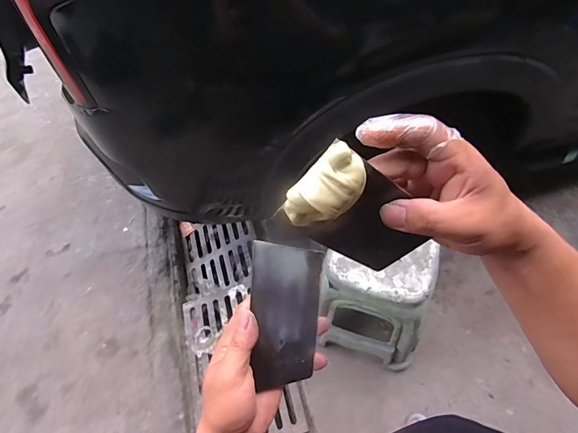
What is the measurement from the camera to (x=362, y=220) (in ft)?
0.883

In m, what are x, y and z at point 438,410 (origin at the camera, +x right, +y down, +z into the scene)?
(0.507, 0.661, 1.252)

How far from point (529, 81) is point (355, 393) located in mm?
1113

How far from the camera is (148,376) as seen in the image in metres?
1.404

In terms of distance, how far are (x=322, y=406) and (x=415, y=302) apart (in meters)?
0.607

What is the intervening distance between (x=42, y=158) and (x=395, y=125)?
2.428 metres

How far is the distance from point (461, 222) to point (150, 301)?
5.001 ft

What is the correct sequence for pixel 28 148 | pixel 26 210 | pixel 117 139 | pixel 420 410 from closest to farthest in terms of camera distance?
pixel 117 139, pixel 420 410, pixel 26 210, pixel 28 148

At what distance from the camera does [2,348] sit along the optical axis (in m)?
1.476

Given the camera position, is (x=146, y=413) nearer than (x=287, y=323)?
No

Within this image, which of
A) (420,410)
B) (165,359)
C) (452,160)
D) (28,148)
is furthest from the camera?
(28,148)

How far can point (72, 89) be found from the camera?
2.678ft

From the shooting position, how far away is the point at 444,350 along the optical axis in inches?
54.87

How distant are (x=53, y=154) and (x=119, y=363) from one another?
1.421 m

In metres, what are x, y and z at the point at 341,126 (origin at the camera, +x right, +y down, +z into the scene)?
(0.144, -0.248, 1.013)

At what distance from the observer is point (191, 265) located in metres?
1.770

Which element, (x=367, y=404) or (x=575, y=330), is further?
(x=367, y=404)

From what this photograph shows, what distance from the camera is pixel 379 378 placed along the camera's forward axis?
1.329 metres

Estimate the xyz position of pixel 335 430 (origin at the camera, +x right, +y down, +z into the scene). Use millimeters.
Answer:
(160, 732, 1260)

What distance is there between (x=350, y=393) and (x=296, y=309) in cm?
113.4

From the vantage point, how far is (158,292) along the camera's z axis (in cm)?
157.5

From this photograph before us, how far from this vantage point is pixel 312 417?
4.176 feet

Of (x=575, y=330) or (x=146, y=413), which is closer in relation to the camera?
(x=575, y=330)
